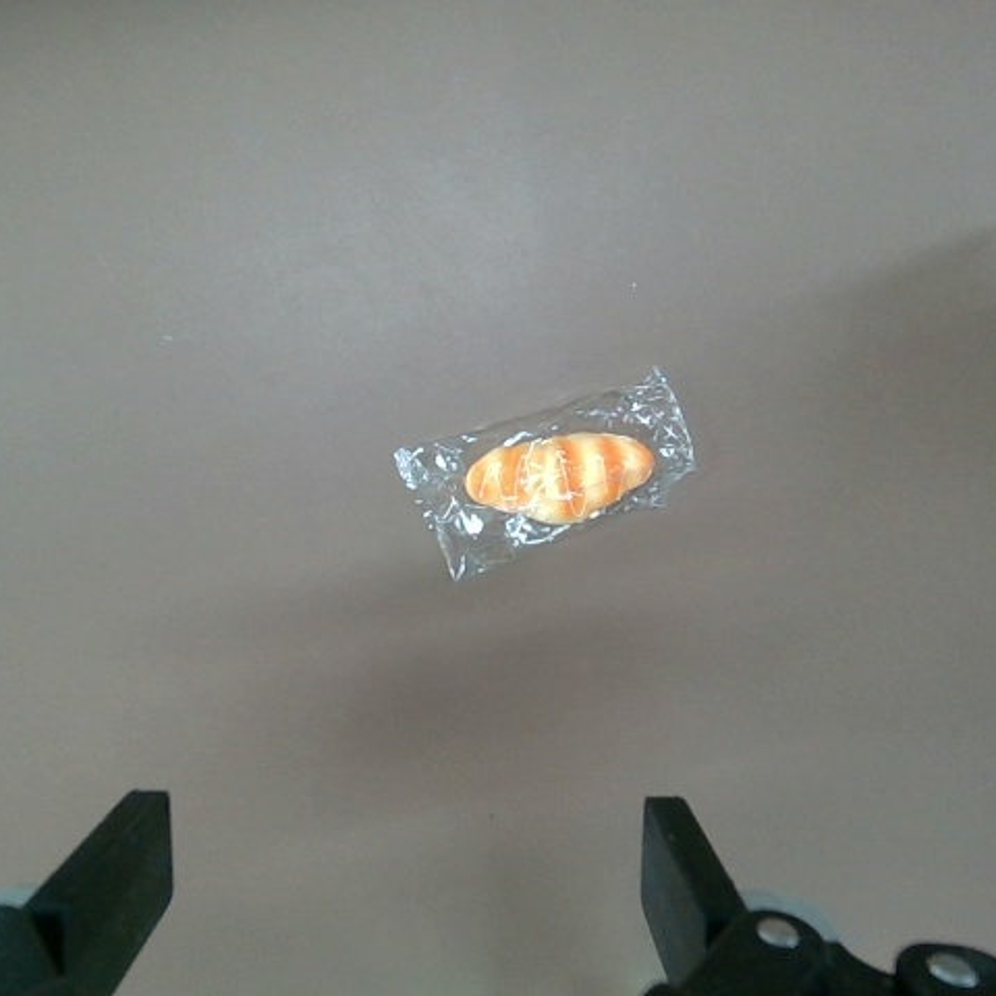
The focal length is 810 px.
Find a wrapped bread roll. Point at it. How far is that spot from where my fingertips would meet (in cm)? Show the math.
Where the fingertips would meet: pixel (400, 766), depth: about 16.3 cm
Wrapped bread roll: pixel (557, 474), depth: about 57.5 cm
Forward = object depth - fingertip depth = 57.5 - 16.3 = 41.2 cm
Right of the fingertips: about 8.1 cm
Down from the fingertips: about -7.7 cm
Distance = sqrt(forward^2 + right^2 + down^2) = sqrt(41.2^2 + 8.1^2 + (-7.7)^2) = 42.7 cm
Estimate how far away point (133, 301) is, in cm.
56.7
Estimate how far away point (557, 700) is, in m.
0.617
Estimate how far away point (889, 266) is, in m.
0.565
